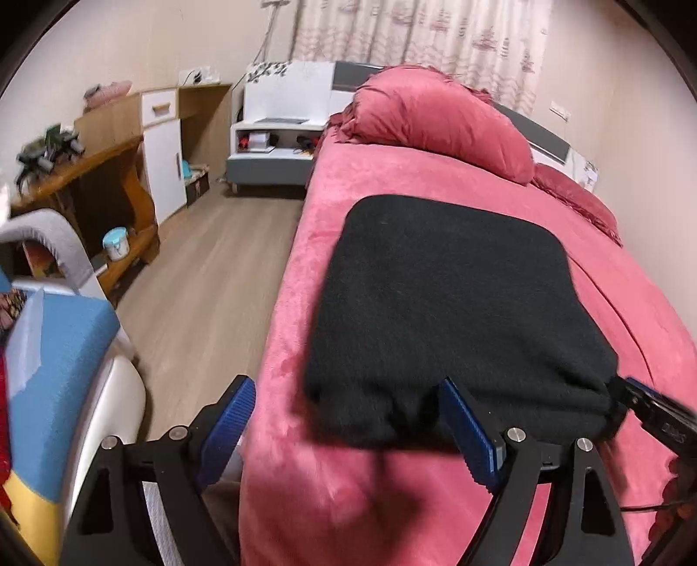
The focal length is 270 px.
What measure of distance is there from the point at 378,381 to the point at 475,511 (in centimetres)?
11.4

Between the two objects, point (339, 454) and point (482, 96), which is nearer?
point (339, 454)

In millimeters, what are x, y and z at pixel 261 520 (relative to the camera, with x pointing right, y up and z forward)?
(-46, -118, 104)

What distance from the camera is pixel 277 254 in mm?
1077

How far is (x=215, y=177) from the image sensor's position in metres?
1.64

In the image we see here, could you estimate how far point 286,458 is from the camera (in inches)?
5.46

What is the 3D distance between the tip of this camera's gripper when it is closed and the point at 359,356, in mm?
11

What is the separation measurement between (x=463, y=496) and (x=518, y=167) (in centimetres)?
122.9

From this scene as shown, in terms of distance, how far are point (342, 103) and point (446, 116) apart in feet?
2.77

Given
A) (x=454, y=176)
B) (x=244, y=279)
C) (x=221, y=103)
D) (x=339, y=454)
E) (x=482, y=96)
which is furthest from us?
(x=221, y=103)

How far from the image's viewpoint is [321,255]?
293 mm

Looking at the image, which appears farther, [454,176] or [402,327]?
[454,176]

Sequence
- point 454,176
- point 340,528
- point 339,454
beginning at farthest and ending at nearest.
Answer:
1. point 454,176
2. point 339,454
3. point 340,528

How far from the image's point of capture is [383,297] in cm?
16.5

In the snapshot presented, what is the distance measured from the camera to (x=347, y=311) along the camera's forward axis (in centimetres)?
15.5

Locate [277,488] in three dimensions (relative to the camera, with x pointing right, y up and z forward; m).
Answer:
(-0.039, -0.105, 0.122)

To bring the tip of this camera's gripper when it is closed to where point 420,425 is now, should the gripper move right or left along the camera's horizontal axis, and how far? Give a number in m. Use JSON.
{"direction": "right", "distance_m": 0.036}

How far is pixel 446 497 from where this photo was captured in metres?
0.12

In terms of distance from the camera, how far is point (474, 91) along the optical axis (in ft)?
3.66

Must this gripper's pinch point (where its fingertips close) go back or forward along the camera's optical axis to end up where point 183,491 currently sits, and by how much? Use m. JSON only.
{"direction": "back", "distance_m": 0.088}

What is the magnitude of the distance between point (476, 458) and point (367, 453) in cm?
9.3

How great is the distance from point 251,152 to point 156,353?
123.2 cm

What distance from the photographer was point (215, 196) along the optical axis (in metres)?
1.46

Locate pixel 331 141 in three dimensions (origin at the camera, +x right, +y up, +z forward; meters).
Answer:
(-0.053, 0.575, 0.828)

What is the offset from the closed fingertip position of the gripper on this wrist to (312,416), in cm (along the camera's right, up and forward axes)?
(-2.1, -3.9, 3.2)

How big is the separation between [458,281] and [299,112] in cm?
169.8

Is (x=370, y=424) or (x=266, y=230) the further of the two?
(x=266, y=230)
